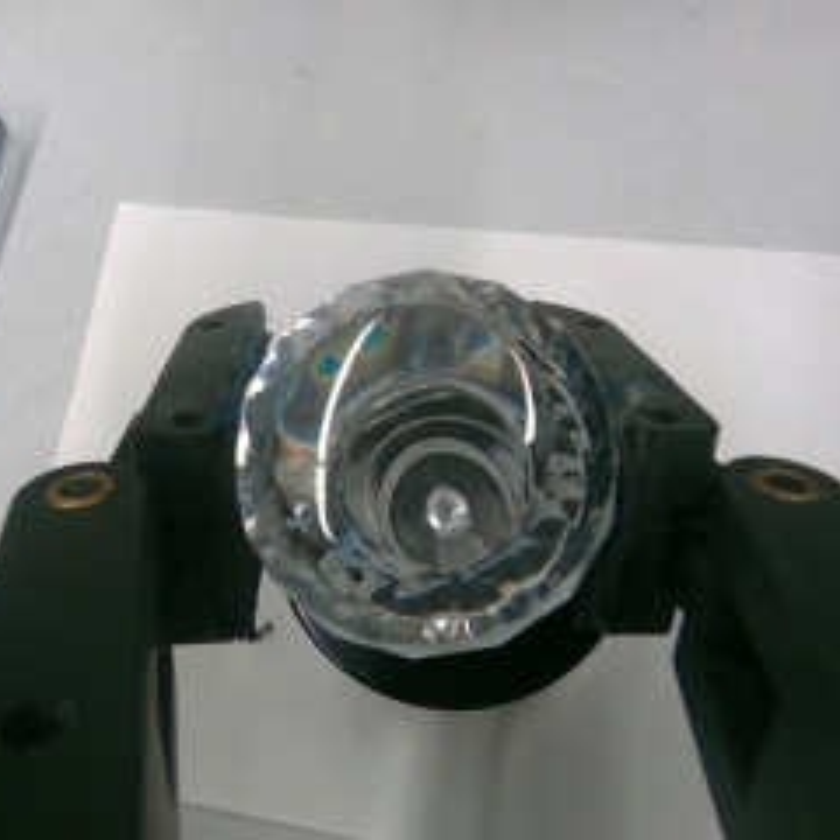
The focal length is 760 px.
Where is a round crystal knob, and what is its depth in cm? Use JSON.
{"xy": [425, 432], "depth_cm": 8.7}
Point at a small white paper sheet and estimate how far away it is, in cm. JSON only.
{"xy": [785, 334], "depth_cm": 12.8}
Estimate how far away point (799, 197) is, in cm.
13.5
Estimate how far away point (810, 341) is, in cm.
12.7
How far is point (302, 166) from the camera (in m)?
0.150
